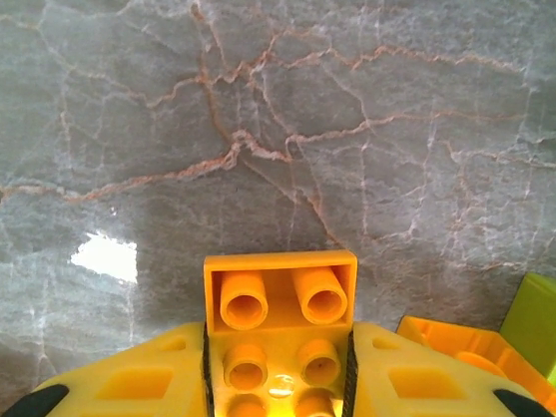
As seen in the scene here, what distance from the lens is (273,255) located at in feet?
0.282

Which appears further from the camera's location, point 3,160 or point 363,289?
point 363,289

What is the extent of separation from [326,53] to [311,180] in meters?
0.029

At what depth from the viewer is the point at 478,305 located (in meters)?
0.113

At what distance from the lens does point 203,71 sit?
0.083 m

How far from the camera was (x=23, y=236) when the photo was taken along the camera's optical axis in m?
0.090

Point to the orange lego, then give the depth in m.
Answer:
(279, 304), 0.088 m

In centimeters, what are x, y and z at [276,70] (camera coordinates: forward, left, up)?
(8.5, 0.0, 3.0)

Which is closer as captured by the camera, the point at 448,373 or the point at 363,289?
the point at 448,373

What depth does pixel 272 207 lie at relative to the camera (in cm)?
9.5

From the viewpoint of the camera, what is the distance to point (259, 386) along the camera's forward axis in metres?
0.082

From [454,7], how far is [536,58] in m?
0.024

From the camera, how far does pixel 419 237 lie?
0.103m

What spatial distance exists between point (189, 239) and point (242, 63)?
0.140 feet

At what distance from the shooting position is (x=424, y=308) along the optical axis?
4.37 inches

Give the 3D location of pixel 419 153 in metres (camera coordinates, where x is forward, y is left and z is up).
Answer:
(0.095, -0.034, 0.013)
